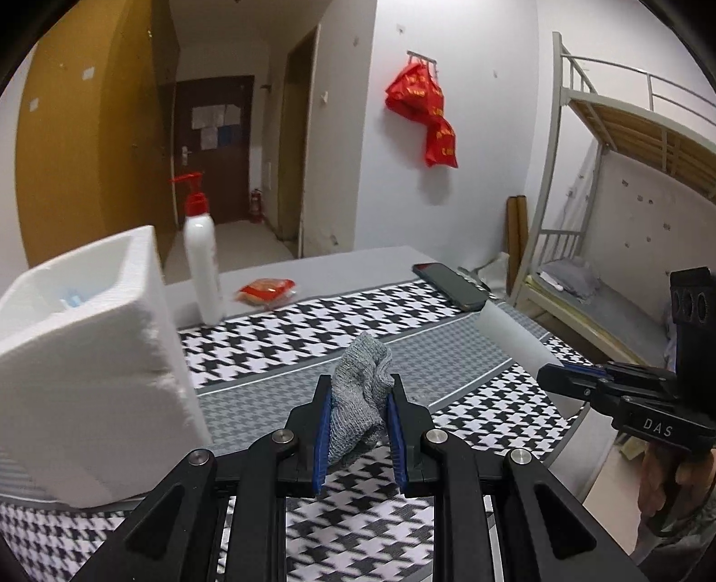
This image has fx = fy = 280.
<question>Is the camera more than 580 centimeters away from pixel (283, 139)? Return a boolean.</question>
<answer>false</answer>
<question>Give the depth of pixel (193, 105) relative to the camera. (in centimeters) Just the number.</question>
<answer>247.9</answer>
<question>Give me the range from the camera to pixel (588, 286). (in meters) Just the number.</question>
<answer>1.209</answer>
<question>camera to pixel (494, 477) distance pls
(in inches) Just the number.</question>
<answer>2.3</answer>
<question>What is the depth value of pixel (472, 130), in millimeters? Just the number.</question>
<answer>1473</answer>
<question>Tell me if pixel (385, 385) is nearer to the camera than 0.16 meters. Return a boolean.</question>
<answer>true</answer>
